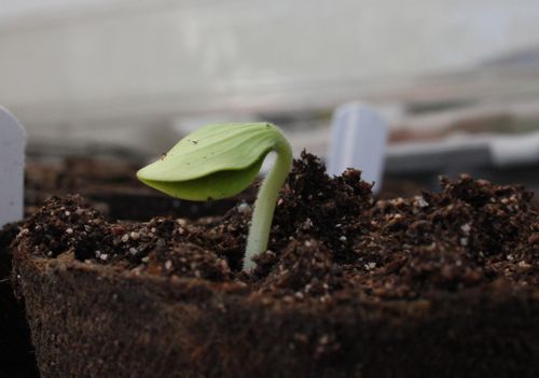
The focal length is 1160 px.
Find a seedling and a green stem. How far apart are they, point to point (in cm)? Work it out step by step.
Seedling: at (225, 171), depth ≈ 19.8 cm
Green stem: at (267, 203), depth ≈ 21.0 cm
Difference across the image ≈ 0.9 cm
Depth difference = 21.0 − 19.8 = 1.2 cm
Distance = √(difference across the image² + depth difference²) = √(0.9² + 1.2²) = 1.5 cm
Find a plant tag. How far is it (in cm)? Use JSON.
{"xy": [358, 142], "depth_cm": 31.8}
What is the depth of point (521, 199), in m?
0.224
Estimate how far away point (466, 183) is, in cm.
21.4
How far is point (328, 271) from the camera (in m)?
0.186
